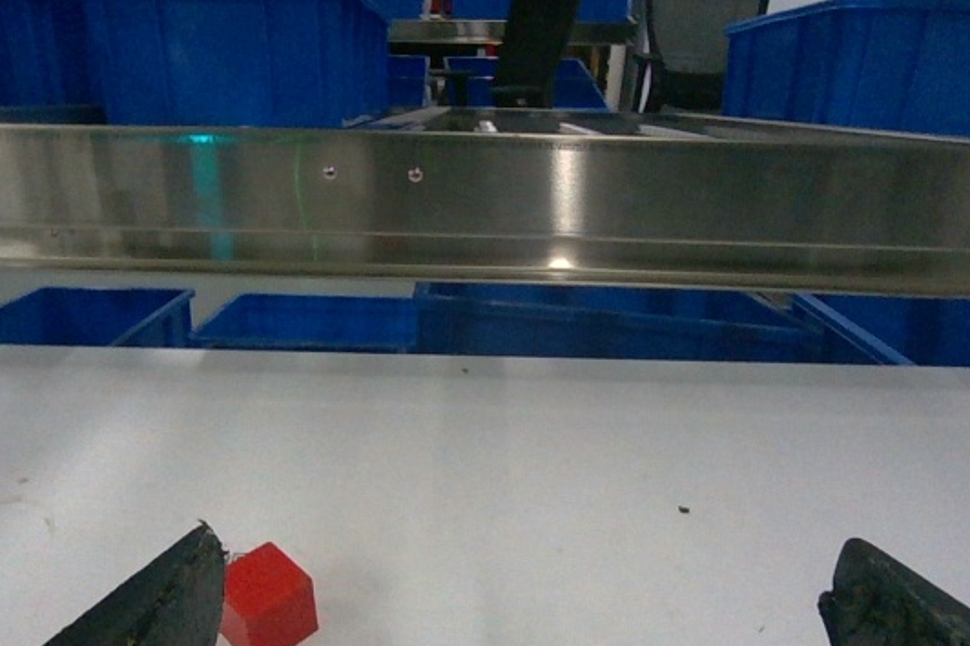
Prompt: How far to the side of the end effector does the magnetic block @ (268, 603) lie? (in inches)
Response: left: 3.8in

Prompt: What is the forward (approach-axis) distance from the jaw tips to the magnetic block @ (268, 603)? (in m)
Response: 0.152m

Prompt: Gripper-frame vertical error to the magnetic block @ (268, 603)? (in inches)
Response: down: 6.7in

